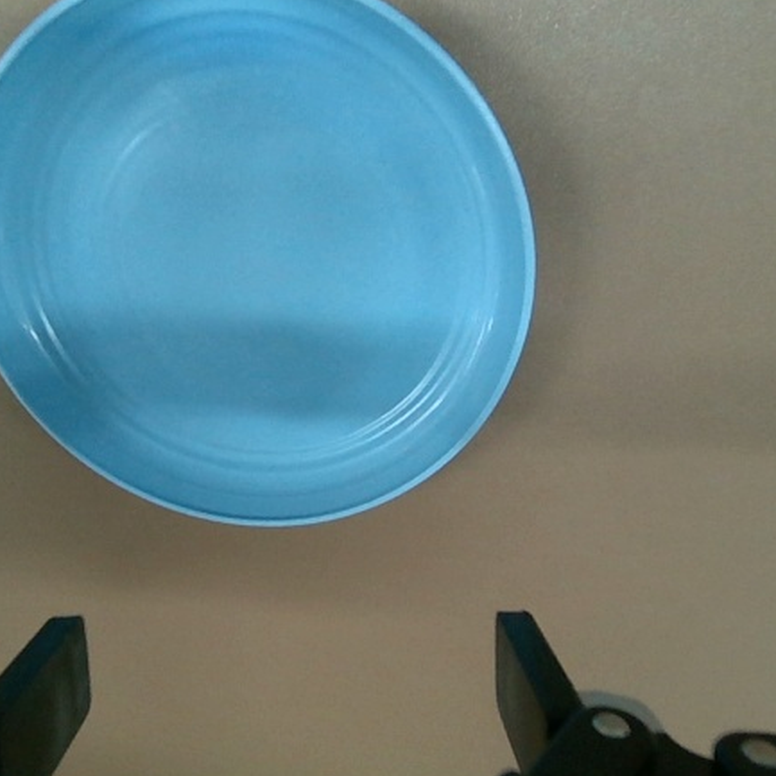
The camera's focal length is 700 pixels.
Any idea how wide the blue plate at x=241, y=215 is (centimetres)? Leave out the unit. 19.3
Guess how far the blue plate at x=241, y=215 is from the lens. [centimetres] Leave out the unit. 24.3
